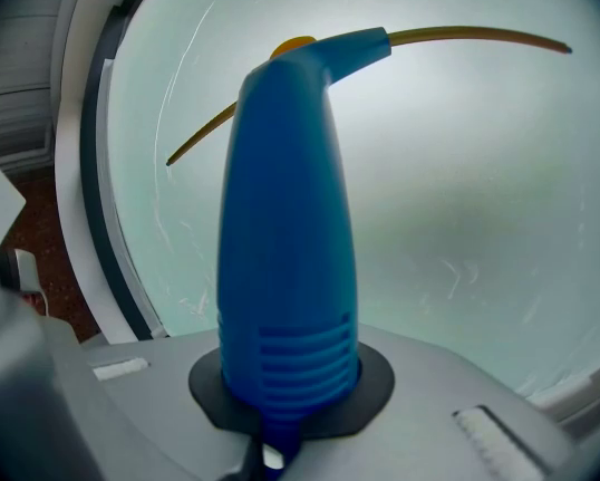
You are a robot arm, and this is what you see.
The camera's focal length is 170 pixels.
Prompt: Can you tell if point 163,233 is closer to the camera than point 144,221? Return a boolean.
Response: True

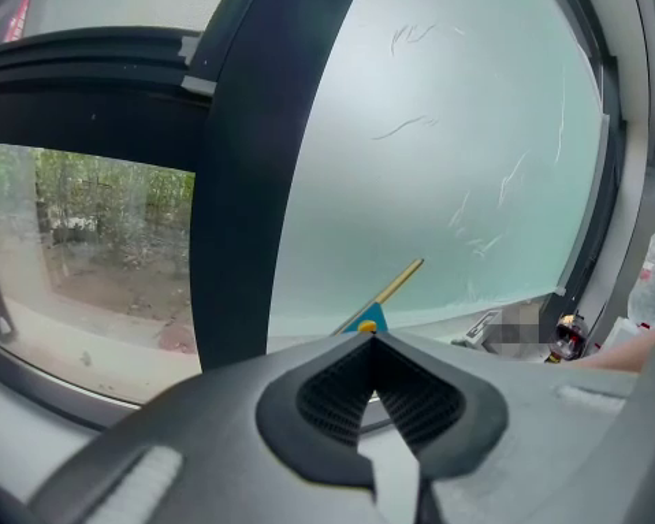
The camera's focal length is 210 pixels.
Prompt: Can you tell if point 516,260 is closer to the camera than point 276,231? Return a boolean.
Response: False

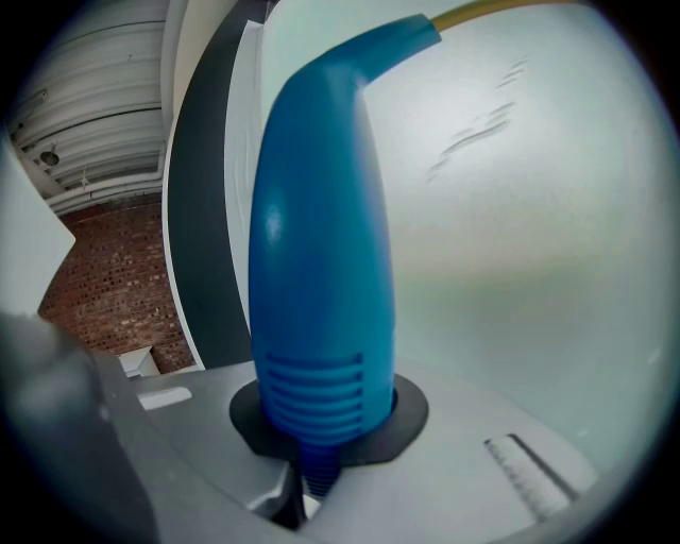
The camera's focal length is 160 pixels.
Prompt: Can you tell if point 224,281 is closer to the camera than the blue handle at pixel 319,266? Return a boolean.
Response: False

